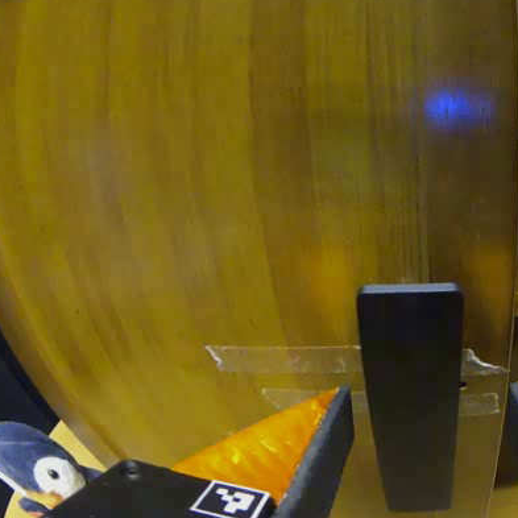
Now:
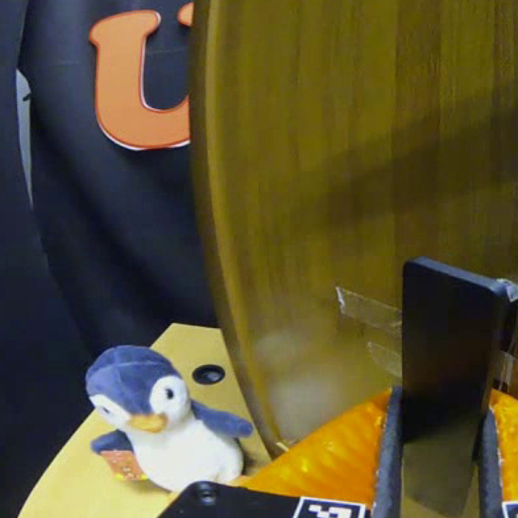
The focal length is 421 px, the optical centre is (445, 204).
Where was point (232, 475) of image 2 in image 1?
out of view
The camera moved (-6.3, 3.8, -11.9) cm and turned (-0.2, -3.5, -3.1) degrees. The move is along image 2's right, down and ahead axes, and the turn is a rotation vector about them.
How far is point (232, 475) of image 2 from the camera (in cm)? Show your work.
In image 1: out of view, so can't triangulate
Estimated depth ≈ 31.8 cm
